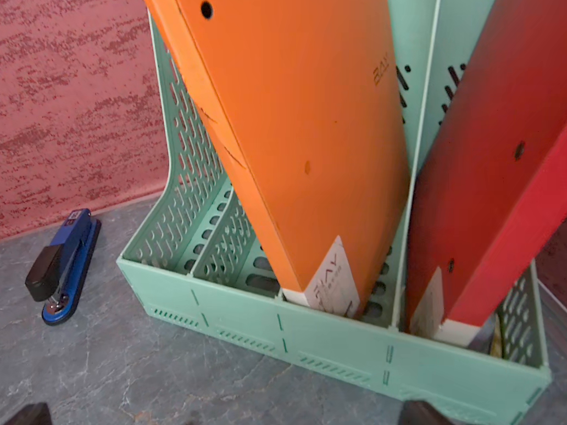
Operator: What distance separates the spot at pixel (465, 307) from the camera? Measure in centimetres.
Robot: Close to 23.6 centimetres.
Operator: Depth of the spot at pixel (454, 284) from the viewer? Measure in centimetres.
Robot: It's about 24.2 centimetres away.
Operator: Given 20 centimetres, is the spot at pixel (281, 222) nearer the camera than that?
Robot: no
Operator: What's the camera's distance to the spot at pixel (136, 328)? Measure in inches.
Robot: Maybe 15.0 inches.
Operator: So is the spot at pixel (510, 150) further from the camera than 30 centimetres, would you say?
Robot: no
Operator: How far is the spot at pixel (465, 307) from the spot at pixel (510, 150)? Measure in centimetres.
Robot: Best guess: 8.7 centimetres.
